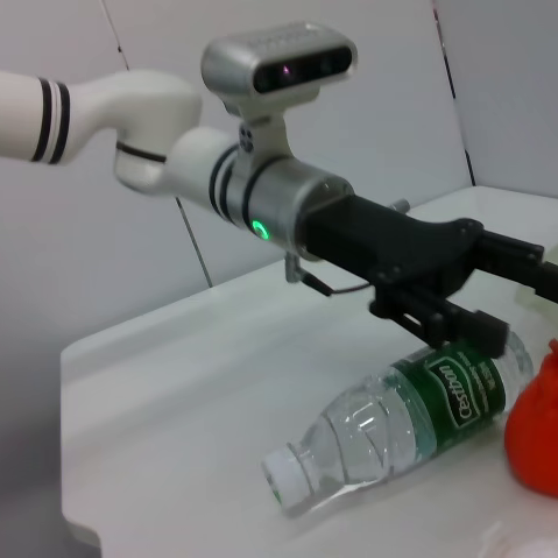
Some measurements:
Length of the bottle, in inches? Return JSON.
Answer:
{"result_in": 7.1}
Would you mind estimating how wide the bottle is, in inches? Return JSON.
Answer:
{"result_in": 2.3}
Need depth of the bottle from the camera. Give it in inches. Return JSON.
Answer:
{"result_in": 16.2}
